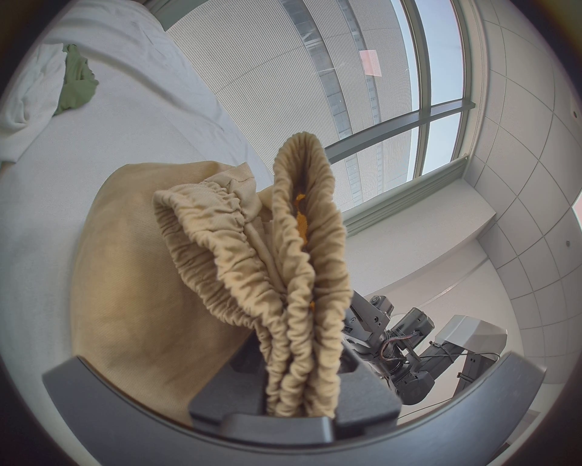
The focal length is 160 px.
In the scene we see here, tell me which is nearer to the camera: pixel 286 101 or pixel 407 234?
pixel 286 101

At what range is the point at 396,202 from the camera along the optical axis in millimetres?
1703

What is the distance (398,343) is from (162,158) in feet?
1.603

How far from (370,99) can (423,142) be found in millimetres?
930

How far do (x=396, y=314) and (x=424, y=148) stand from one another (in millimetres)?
2285

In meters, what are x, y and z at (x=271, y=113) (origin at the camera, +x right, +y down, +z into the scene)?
(-0.133, -0.811, 0.903)

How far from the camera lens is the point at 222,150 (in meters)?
0.430

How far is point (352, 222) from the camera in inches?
69.84

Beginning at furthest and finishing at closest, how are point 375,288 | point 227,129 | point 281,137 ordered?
1. point 375,288
2. point 281,137
3. point 227,129

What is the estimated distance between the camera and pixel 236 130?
26.91 inches

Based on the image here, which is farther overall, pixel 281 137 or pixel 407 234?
pixel 407 234

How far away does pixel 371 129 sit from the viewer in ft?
3.696

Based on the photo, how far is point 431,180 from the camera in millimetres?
1543

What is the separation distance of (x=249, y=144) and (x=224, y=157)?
0.478m

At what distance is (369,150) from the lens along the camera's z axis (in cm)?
122.9

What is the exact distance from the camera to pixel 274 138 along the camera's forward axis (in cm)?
105.1

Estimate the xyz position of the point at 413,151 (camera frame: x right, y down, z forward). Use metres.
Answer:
(1.391, -0.932, 1.374)

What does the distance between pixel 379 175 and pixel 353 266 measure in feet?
3.588

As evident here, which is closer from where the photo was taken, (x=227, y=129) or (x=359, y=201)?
(x=227, y=129)

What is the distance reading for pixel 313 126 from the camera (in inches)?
41.80

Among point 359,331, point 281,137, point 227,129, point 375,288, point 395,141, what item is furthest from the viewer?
point 375,288

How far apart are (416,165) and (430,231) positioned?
856mm

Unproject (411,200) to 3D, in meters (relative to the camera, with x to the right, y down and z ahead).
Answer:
(1.592, -0.436, 1.748)
